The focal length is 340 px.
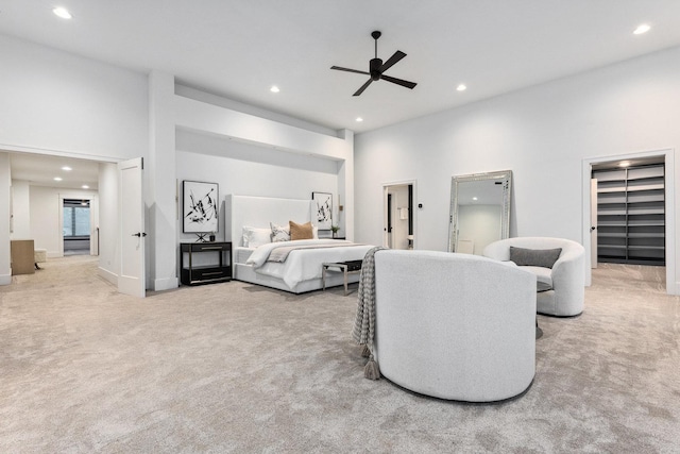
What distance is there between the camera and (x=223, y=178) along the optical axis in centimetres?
616

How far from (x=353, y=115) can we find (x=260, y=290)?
13.3ft

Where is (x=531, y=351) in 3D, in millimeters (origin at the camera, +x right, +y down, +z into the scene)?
(1094, 709, 1926)

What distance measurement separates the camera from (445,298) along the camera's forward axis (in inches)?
68.1

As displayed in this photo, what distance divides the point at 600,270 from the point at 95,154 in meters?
9.10

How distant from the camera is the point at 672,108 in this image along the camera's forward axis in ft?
14.5

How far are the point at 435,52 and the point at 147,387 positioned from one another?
4.68 m

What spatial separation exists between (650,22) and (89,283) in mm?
8446

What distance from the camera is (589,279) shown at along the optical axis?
5059 mm

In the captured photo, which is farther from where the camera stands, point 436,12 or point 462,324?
point 436,12

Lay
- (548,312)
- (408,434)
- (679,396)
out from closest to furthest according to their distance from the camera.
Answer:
(408,434), (679,396), (548,312)

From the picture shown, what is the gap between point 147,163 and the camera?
515 centimetres

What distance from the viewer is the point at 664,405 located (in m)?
1.78

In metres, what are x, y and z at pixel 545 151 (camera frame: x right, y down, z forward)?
(3.33, -1.22, 5.47)

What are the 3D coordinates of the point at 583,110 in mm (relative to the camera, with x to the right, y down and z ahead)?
(3668, -1758, 5078)

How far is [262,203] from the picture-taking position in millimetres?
6488

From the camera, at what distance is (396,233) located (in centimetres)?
1004

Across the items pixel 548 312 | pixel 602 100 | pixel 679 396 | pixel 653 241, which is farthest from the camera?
pixel 653 241

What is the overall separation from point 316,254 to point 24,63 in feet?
14.1

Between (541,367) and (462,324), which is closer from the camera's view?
(462,324)

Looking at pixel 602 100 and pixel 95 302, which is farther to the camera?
pixel 602 100

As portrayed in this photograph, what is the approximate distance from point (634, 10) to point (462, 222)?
145 inches

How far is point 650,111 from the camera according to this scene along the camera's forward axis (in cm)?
455
